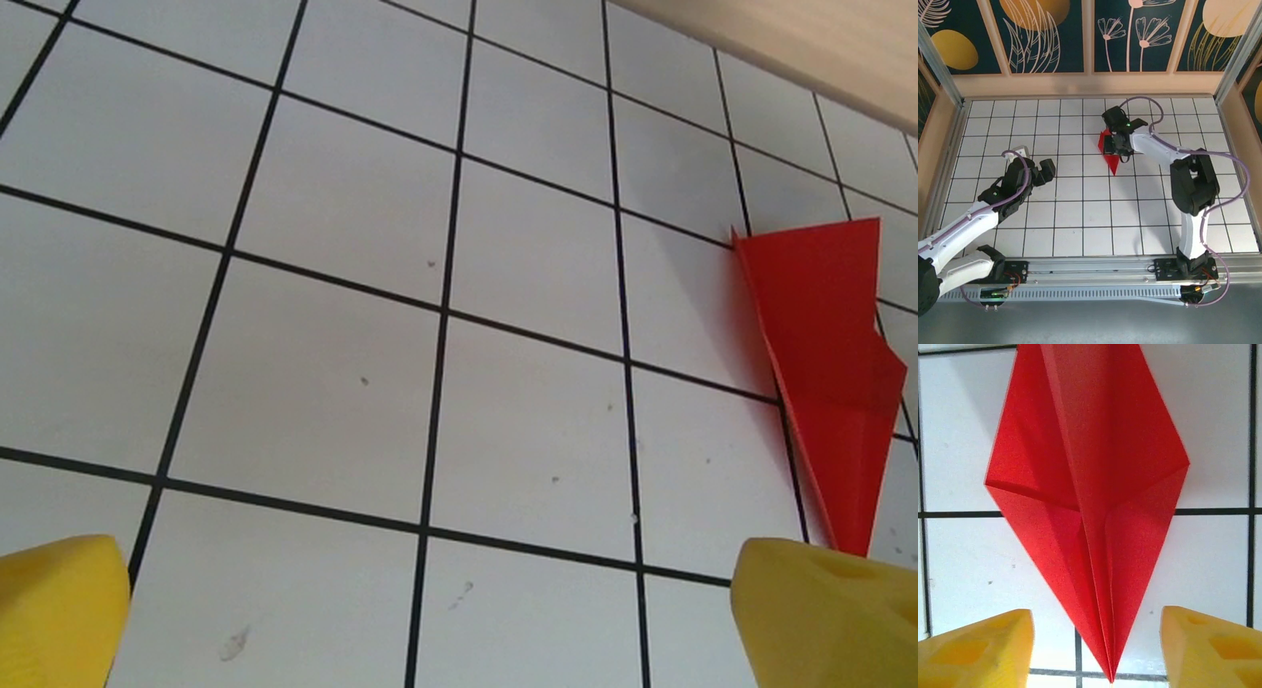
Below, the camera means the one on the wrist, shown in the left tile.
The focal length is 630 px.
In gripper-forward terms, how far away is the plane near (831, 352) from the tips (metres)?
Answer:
0.238
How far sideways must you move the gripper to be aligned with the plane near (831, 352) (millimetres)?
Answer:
right: 223
